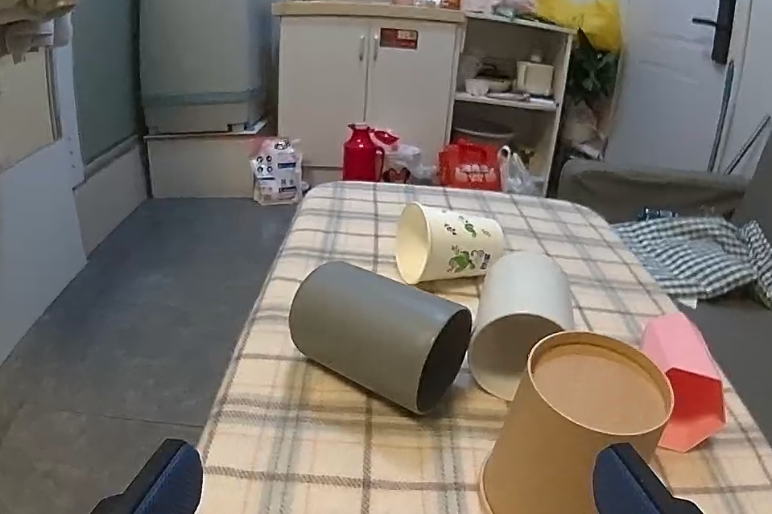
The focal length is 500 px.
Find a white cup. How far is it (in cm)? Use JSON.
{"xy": [439, 244], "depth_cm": 40.4}
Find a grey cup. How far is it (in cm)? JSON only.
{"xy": [385, 335], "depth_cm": 28.0}
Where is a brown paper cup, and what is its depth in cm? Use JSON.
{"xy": [591, 393], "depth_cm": 21.4}
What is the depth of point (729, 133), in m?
1.241
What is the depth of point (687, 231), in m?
1.003
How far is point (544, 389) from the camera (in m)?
0.215
